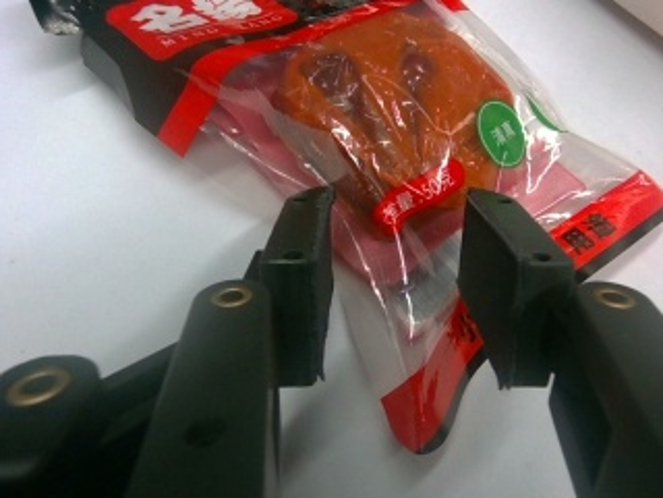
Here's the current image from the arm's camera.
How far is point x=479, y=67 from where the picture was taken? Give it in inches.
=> It's about 4.6 inches away.
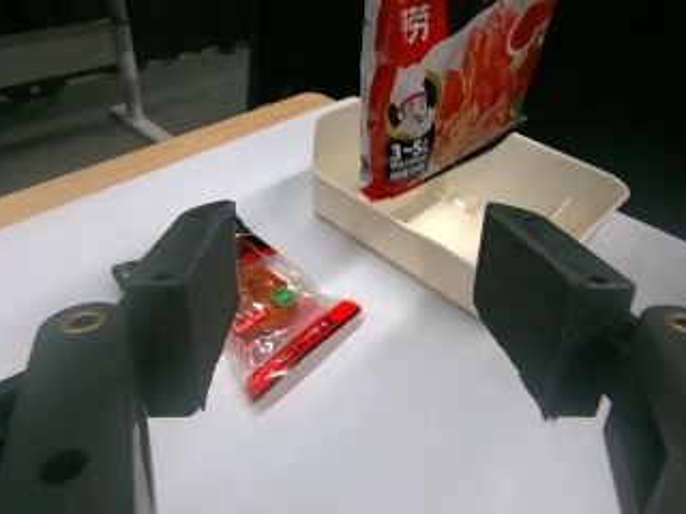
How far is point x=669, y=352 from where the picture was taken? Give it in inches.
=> It's about 2.6 inches away.
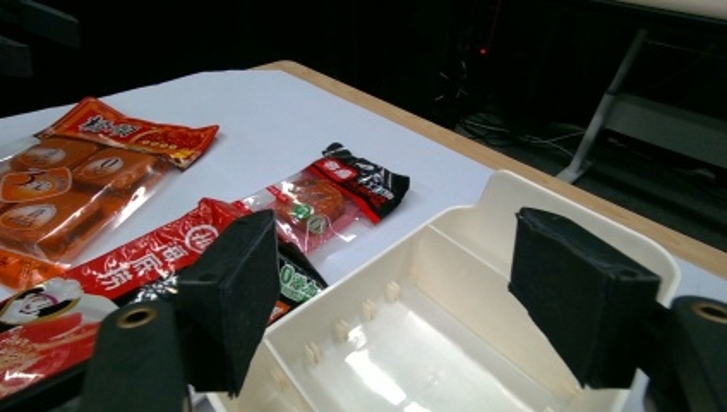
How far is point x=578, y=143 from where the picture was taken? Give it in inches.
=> It's about 73.1 inches away.
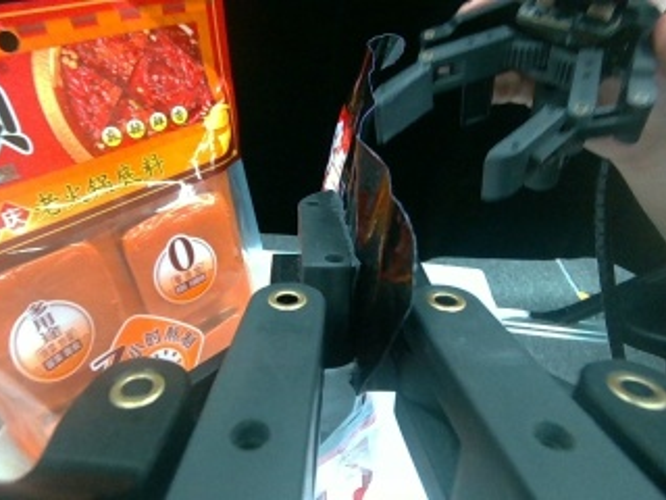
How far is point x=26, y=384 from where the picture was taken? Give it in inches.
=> It's about 7.1 inches away.
